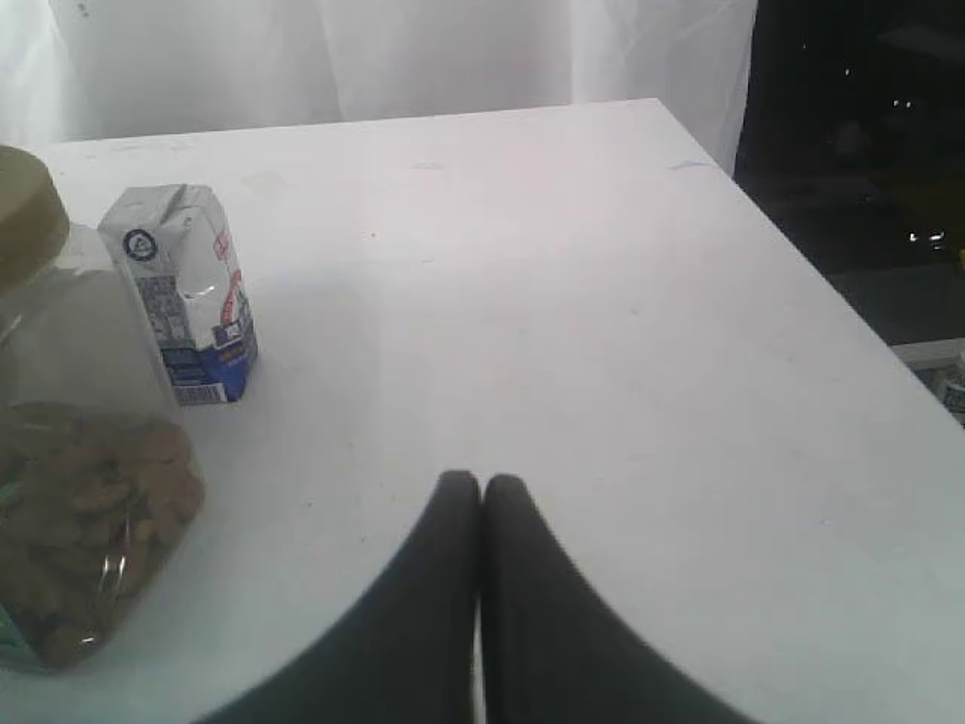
Input: Project the fingertip-to-small closed carton at [186, 294] vector onto the approach axis: how long is it?
Output: 9.1 inches
